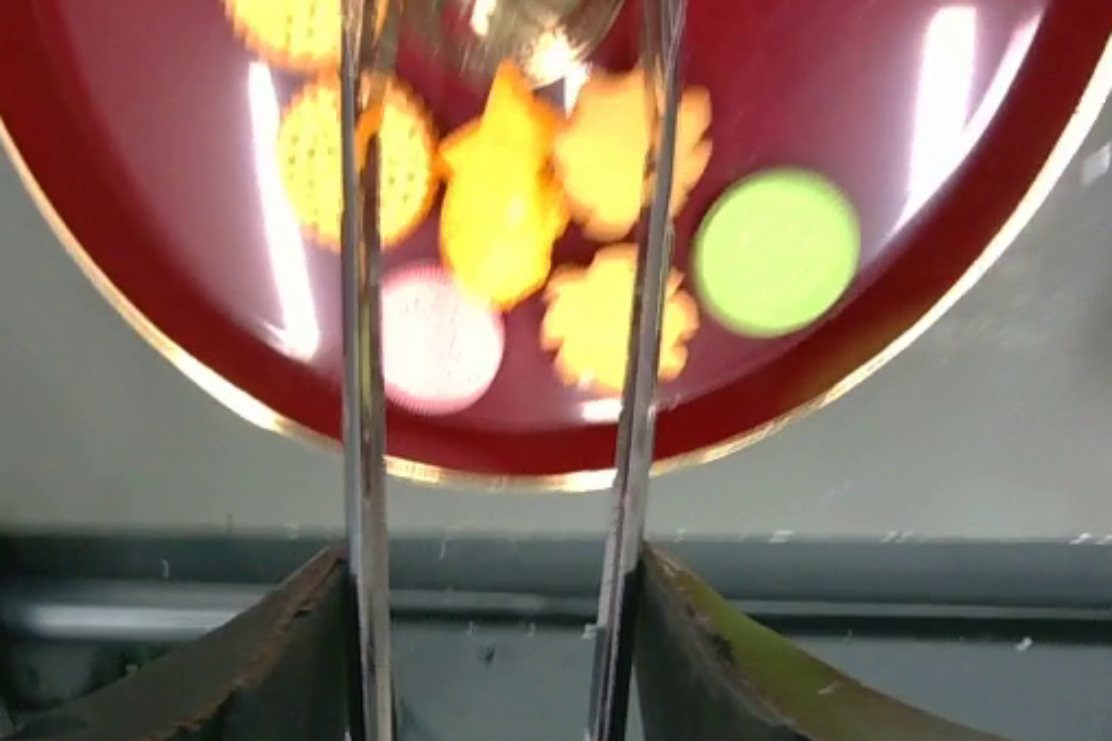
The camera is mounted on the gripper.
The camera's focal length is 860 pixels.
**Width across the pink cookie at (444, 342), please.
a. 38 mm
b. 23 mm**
a. 38 mm

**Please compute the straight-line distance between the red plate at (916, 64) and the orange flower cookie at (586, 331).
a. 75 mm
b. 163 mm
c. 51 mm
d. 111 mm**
d. 111 mm

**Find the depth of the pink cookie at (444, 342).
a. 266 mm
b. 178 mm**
a. 266 mm

